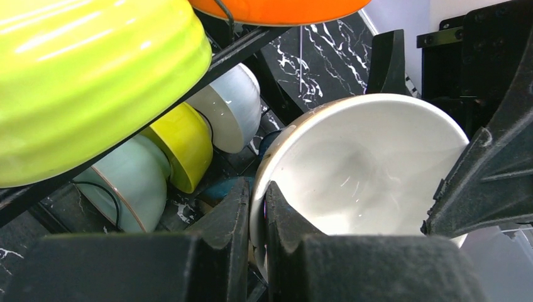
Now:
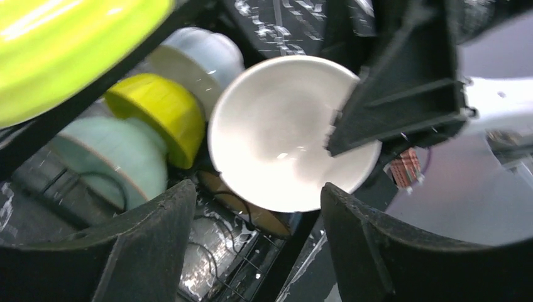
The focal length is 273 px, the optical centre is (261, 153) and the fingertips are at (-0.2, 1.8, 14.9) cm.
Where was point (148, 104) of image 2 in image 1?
[160, 125]
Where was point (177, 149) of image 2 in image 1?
[181, 172]
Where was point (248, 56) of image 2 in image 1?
[267, 85]
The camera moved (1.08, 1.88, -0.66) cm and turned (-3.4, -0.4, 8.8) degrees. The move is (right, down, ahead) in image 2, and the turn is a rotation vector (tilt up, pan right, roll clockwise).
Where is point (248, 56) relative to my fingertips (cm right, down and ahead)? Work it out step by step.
Match in image 1: (267, 85)
Lens distortion: small, but there's too little parallax to triangulate reliably
Depth: about 36.3 cm
Right of the camera = (x - centre x) * depth / focal length = (248 - 261) * 36.3 / 273 = -1.7 cm
Down from the camera = (y - centre y) * depth / focal length = (56 - 153) * 36.3 / 273 = -12.9 cm
From the fingertips = (right, down, depth) - fingertips = (-1.7, -12.9, 36.3) - (-0.2, 1.8, 14.9) = (-1.5, -14.7, 21.4) cm
Would the fingertips close on that exact spot? no
